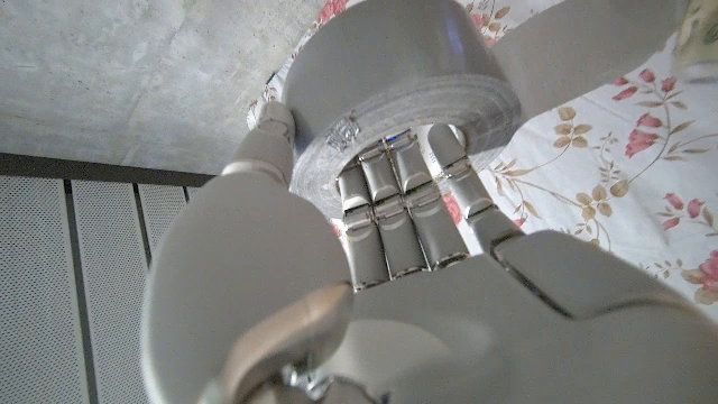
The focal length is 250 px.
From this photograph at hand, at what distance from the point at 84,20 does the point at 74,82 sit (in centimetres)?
19.8

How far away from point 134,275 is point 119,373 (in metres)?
0.304

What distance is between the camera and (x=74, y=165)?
0.928 meters

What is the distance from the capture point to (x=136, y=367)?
0.842 metres

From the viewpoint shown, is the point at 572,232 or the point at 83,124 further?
the point at 83,124

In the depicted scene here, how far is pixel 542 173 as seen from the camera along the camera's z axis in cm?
40.6

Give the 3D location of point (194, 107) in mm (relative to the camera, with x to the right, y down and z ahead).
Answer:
(-630, -374, 951)

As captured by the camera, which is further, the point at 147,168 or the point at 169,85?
the point at 147,168

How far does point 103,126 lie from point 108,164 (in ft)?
0.712

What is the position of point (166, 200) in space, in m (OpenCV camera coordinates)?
(-0.879, -0.055, 1.134)

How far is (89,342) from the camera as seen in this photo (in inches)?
31.31

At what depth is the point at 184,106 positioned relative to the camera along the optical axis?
92.8 centimetres

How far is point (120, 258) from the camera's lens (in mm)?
935

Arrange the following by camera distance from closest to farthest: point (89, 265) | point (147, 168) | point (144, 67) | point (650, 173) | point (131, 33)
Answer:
point (650, 173)
point (131, 33)
point (144, 67)
point (89, 265)
point (147, 168)

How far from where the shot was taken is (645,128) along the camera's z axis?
1.142 ft

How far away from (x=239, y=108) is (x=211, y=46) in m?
0.266

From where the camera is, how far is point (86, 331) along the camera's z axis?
80.1 cm

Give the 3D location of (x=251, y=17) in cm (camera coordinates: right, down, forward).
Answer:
(-33.2, -55.7, 76.8)

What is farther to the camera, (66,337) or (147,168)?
(147,168)

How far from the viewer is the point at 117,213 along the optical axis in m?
0.979

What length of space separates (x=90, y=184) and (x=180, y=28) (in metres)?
0.679

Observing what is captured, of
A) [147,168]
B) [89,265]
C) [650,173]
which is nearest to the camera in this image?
[650,173]

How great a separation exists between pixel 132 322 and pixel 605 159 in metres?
1.349
